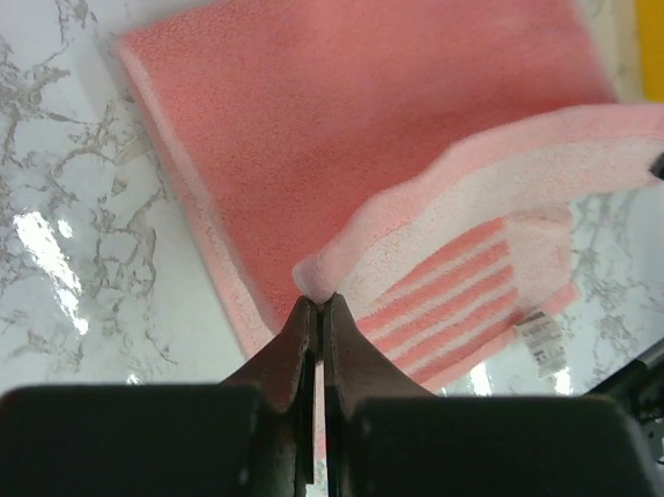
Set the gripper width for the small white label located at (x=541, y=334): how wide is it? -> 2.5 cm
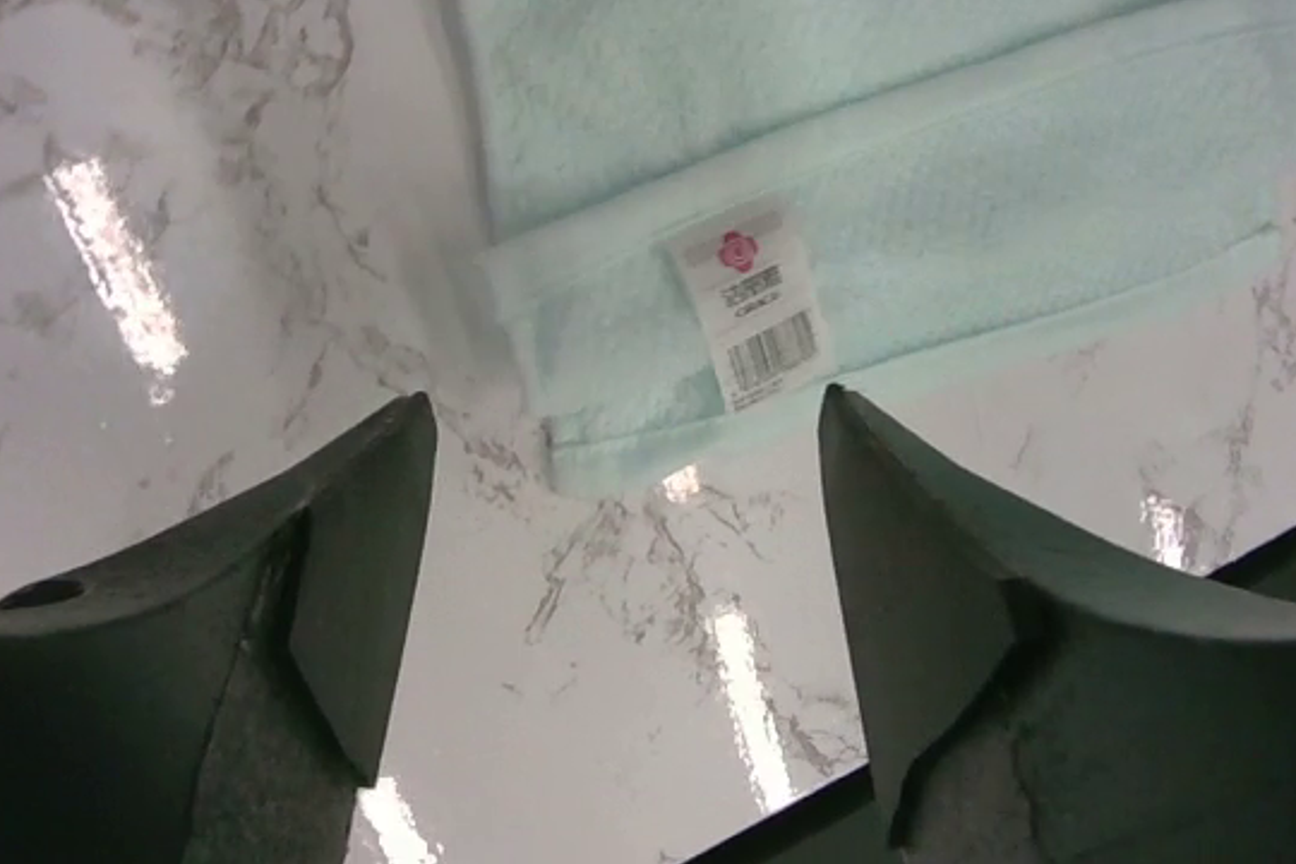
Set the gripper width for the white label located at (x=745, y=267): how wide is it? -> 3.1 cm
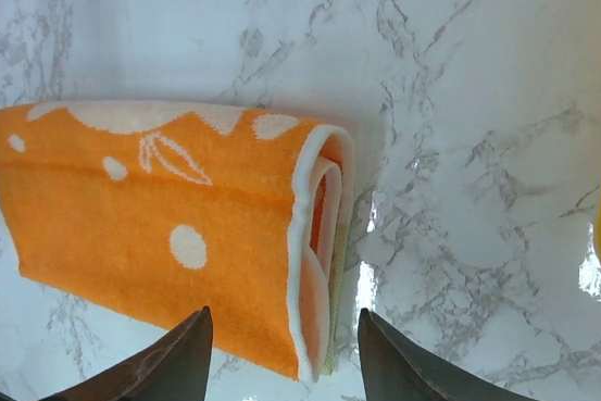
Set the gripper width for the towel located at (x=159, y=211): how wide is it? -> 12.1 cm
